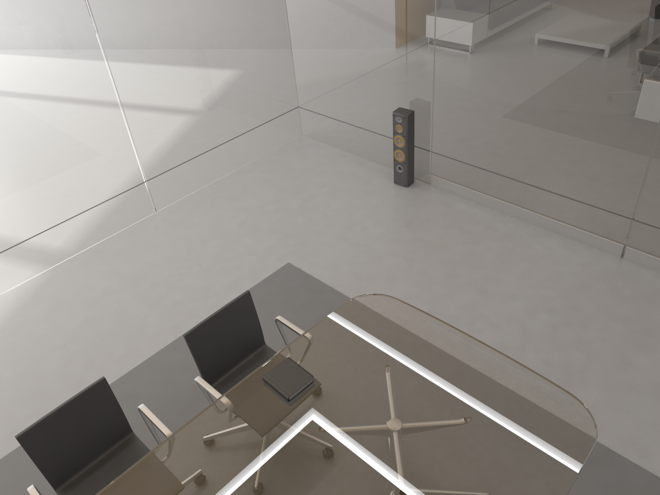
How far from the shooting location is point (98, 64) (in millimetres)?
4343

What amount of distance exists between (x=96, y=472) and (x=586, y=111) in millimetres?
3623

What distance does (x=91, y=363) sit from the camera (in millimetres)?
3812

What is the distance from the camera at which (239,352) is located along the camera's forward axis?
309cm

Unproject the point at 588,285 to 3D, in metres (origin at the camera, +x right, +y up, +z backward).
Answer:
(1.81, -0.27, -3.99)

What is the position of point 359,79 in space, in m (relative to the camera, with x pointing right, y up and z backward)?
(0.27, 1.52, -5.19)

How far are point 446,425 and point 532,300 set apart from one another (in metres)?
1.84

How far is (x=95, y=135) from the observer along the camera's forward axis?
4.54 m

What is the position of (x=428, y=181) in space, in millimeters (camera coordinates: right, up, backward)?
(901, 602, -5204)

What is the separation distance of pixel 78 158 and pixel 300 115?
7.81 feet

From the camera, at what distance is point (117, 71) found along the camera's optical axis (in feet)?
14.7

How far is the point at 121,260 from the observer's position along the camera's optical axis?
4.69m

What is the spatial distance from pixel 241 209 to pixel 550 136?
264 cm

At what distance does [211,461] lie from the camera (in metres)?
2.33

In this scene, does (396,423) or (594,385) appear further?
(594,385)

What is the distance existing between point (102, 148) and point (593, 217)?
12.6ft

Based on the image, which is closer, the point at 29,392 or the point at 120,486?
the point at 120,486

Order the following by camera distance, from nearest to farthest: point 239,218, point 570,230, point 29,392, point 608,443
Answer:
point 608,443
point 29,392
point 570,230
point 239,218

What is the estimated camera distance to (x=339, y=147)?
19.2ft

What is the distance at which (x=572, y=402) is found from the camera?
241 centimetres

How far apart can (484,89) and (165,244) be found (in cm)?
285

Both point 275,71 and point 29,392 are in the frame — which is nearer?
point 29,392

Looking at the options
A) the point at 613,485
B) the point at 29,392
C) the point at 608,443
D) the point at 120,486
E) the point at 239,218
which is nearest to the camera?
the point at 120,486
